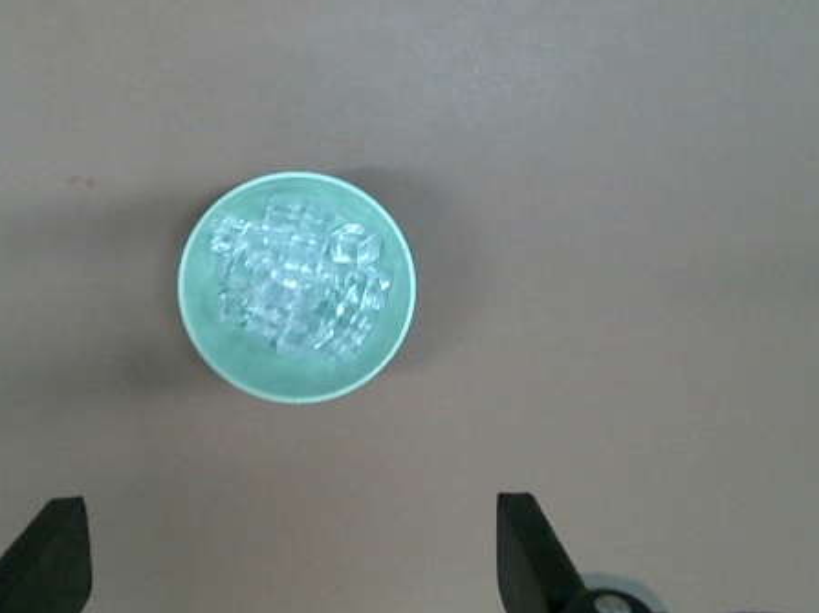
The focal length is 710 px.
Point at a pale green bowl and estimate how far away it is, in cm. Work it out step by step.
Position in the image: (239, 357)
Opposite edges: (178, 288), (414, 288)
Apparent size = 414 − 178 = 236 px
Actual size ≈ 13.5 cm
Distance from the camera = focal length × actual size / apparent size = 710 × 13.5 / 236 = 40.6 cm
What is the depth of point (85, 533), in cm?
15.0
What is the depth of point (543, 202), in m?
0.445
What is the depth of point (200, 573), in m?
0.492
